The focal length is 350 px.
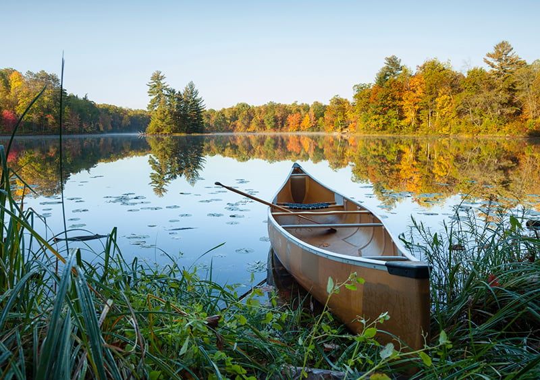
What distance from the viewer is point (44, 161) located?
13180 mm

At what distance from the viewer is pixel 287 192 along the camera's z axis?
6.07m

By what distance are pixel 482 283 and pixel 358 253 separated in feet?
4.61

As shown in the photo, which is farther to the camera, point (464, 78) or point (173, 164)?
point (464, 78)

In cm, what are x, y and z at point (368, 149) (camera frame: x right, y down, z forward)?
(596, -246, 2106)

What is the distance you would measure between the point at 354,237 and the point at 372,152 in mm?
15484

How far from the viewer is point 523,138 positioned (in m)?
26.7

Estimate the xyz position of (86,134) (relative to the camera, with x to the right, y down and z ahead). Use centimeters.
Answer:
(-2820, -848, 5322)

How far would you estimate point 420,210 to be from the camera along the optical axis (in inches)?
239

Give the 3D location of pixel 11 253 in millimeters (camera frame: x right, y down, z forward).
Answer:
(-853, 210, 1147)

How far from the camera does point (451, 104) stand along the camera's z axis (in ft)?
114

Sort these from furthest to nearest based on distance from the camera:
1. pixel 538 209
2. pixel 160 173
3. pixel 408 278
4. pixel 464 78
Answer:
pixel 464 78 → pixel 160 173 → pixel 538 209 → pixel 408 278

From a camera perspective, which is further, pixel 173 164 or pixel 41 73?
pixel 41 73

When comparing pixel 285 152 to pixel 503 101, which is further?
pixel 503 101

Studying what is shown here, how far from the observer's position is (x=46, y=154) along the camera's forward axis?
53.7 ft

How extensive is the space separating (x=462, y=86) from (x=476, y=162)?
2599 cm

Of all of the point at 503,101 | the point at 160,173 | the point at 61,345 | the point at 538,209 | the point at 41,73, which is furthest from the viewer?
the point at 41,73

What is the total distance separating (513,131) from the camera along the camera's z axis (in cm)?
2805

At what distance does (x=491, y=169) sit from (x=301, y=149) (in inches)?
560

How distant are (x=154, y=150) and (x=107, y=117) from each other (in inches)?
2110

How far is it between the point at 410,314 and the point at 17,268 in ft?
5.94

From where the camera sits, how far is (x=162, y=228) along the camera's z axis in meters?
5.12

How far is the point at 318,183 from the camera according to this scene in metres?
5.87
